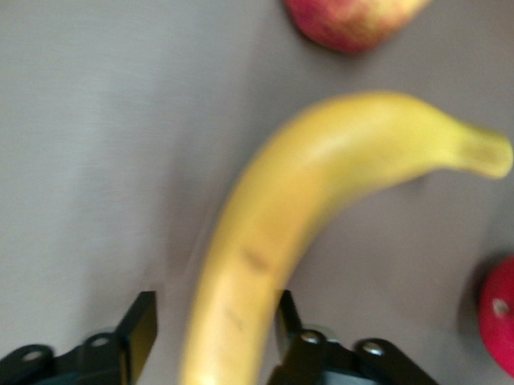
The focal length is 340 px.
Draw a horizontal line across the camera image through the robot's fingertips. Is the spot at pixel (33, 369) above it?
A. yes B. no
B.
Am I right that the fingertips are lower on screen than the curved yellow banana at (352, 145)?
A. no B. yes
B.
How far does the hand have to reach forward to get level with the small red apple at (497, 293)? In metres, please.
0.019 metres
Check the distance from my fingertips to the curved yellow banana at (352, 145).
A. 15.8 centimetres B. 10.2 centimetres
B.
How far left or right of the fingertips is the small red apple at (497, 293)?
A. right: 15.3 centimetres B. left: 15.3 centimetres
A.
